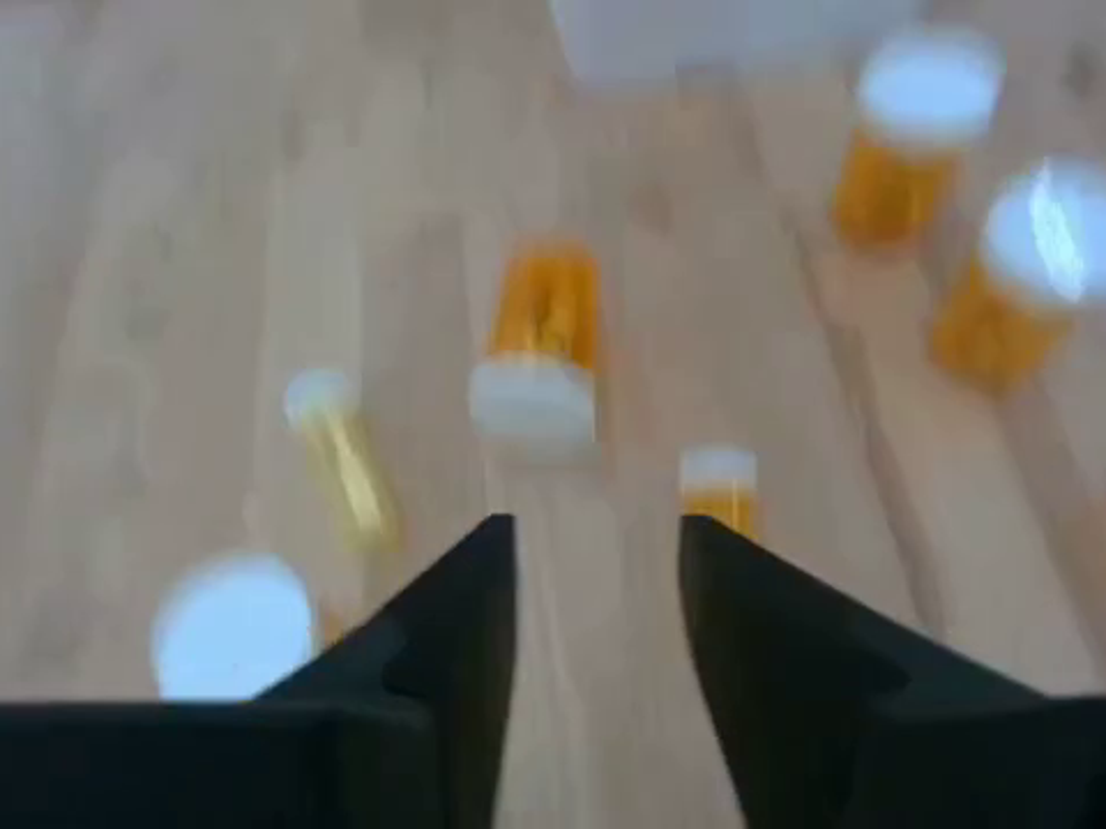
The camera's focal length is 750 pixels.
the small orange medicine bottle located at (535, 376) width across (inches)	1.6
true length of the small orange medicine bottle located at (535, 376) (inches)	3.2
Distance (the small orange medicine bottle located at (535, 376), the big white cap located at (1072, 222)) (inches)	6.7
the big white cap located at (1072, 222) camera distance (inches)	8.8
